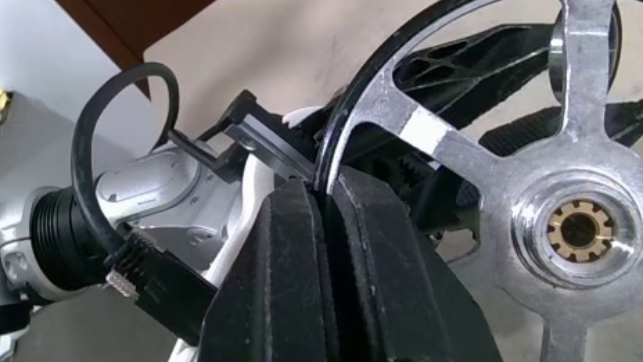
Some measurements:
1. Point to the rotor, then give the depth in centimetres.
555,225, 10 centimetres
